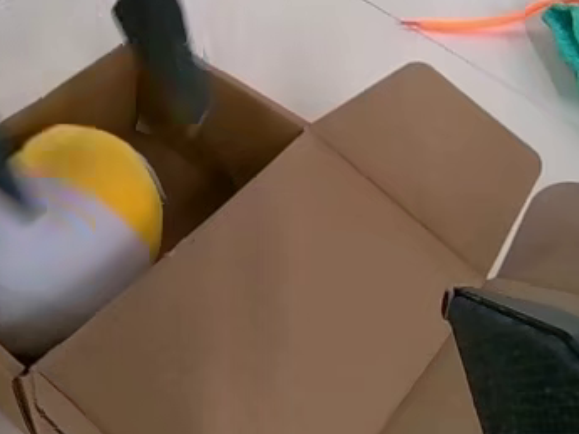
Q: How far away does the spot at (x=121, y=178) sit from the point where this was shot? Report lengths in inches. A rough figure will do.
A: 9 inches
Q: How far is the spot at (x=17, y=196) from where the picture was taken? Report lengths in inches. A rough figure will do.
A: 7 inches
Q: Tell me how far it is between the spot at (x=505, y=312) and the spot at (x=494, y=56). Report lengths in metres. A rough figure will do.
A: 0.35 metres
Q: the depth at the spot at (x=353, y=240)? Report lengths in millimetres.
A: 228 millimetres
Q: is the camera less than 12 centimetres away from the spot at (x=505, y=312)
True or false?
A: true
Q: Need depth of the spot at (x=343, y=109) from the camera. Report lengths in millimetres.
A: 255 millimetres
